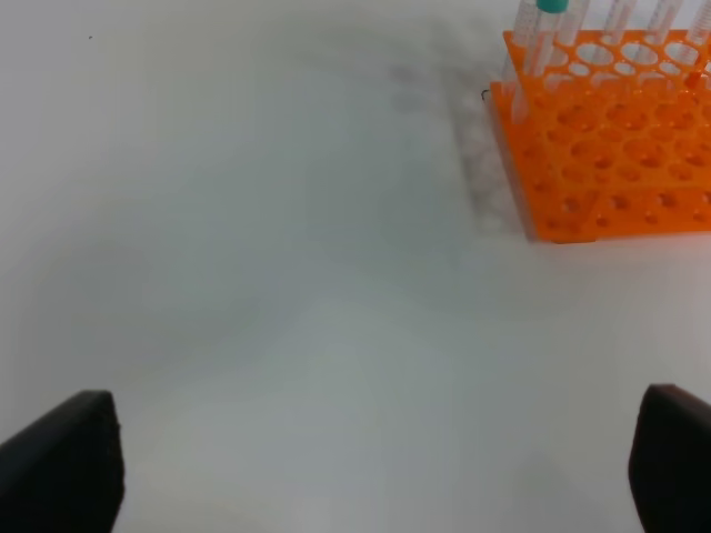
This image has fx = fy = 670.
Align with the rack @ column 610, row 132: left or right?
right
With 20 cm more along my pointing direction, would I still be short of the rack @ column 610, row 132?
yes
